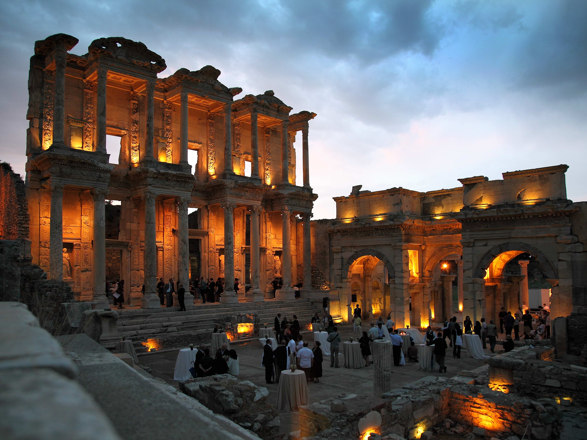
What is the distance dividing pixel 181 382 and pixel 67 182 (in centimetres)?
1250

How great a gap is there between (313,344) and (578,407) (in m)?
8.95

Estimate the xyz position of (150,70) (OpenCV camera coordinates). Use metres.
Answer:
(-7.02, -7.35, 21.25)

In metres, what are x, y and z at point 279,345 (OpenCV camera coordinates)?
(-0.43, 3.76, 12.98)

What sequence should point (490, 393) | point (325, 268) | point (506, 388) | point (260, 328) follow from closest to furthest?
point (490, 393), point (506, 388), point (260, 328), point (325, 268)

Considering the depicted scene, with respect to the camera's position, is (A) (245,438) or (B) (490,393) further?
(B) (490,393)

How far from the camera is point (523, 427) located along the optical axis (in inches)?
352

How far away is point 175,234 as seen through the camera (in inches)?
936

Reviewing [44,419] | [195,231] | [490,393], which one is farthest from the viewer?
[195,231]

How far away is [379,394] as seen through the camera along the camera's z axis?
10.6 meters

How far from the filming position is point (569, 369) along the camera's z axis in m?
11.3

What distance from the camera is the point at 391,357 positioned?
14.3m

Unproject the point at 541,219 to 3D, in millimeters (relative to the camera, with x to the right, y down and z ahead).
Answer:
(10225, -10, 18102)

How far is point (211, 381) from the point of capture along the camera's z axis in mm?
8763

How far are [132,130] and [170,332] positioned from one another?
35.9 ft

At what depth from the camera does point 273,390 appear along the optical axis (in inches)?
446

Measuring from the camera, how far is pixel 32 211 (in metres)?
19.1

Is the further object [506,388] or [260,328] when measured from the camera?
[260,328]

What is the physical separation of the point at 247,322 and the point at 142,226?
24.7 ft

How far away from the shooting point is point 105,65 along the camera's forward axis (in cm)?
1981

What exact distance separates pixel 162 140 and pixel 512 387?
19579mm

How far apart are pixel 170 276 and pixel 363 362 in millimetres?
12672
